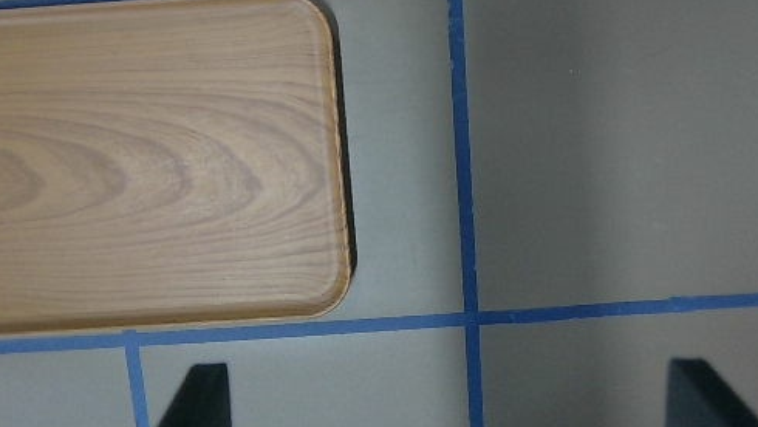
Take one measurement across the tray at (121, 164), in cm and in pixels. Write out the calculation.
Real span ≈ 22.4 cm
Opposite edges: (105, 4), (126, 325)
Apparent span = √((126 - 105)² + (325 - 4)²) = 322 px
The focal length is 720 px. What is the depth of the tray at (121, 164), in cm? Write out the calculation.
Distance = focal length × real span / apparent span = 720 × 22.4 / 322 = 50.1 cm
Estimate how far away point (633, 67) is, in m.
0.47
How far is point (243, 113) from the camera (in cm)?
48.0
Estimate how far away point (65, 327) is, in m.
0.51
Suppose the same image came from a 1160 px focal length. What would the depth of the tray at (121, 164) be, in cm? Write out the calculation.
Distance = focal length × real span / apparent span = 1160 × 22.4 / 322 = 80.7 cm
